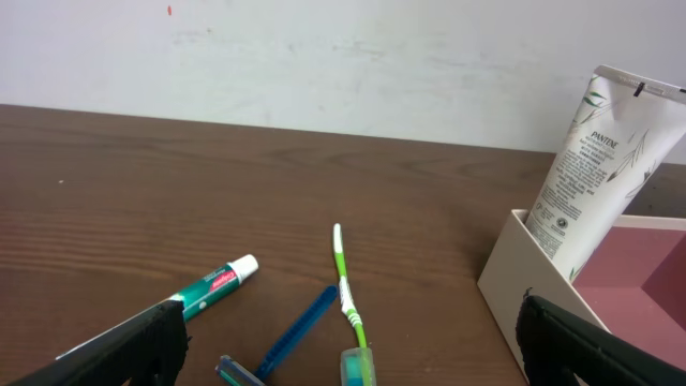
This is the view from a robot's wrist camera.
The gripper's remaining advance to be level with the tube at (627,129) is 14.1 cm.
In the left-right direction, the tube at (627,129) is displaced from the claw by 17.7 cm right.
